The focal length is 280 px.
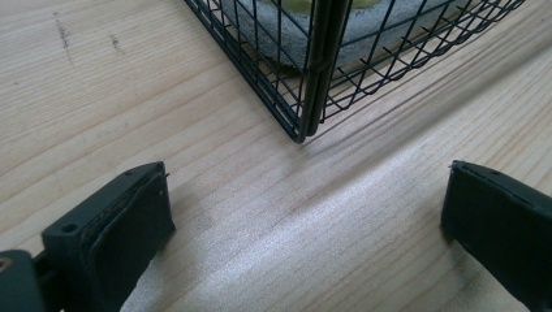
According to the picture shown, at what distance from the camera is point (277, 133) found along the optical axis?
114 mm

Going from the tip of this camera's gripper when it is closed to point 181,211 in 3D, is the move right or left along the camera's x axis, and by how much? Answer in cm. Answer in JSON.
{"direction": "left", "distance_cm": 4.3}

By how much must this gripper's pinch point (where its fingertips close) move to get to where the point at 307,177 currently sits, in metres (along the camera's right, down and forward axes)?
(0.002, 0.000, -0.008)

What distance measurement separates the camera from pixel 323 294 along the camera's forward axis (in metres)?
0.087

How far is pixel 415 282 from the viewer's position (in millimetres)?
89

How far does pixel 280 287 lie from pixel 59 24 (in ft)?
0.545

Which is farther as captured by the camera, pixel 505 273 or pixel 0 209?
pixel 0 209

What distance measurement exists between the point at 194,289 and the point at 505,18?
190 mm

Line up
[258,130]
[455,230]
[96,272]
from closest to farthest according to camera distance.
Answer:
[96,272] < [455,230] < [258,130]

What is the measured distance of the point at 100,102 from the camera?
0.398ft

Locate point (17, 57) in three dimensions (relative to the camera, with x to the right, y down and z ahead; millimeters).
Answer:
(-122, -47, 133)

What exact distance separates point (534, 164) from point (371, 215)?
68 millimetres

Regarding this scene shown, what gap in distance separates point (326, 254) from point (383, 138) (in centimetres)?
5.1

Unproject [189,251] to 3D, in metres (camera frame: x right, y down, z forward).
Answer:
(-0.029, 0.032, 0.094)

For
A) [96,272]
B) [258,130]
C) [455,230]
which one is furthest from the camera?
[258,130]

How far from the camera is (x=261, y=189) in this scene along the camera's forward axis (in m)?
0.103

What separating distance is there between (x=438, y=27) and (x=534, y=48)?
4.6 centimetres

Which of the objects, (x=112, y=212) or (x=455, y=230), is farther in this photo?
(x=455, y=230)

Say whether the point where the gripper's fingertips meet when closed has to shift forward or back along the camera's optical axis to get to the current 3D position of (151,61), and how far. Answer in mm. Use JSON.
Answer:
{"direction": "forward", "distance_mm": 18}

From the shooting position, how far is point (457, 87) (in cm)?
12.4

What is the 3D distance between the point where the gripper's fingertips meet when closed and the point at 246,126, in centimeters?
2.9

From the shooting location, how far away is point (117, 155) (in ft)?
0.359

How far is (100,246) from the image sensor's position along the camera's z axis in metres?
0.056

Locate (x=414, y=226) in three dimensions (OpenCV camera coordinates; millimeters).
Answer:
(48, 24, 97)

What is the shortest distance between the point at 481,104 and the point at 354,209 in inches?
2.96

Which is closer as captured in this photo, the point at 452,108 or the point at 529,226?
the point at 529,226

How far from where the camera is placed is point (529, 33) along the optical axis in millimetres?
139
